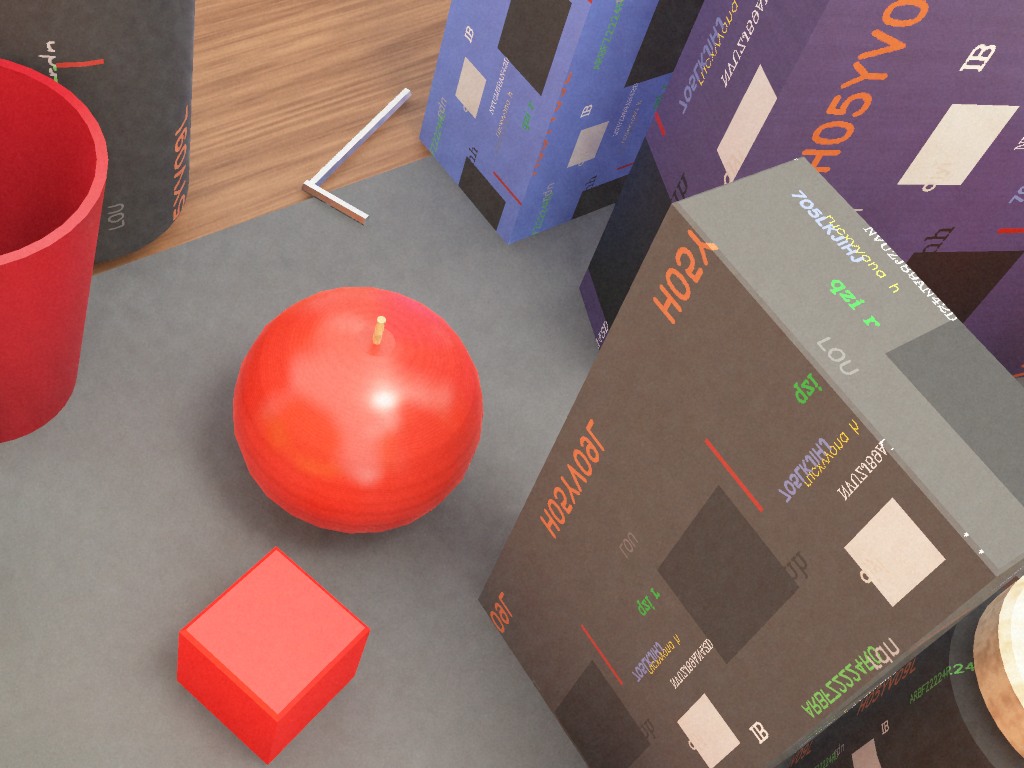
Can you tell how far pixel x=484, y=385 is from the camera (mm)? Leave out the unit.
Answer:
444
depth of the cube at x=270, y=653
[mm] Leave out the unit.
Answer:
327
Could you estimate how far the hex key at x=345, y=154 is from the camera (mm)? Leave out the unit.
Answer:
491
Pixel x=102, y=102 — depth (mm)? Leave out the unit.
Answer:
371
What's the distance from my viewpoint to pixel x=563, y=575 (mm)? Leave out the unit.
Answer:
338
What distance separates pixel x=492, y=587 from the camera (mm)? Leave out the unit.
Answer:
379
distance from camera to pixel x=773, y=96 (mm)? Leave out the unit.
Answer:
338
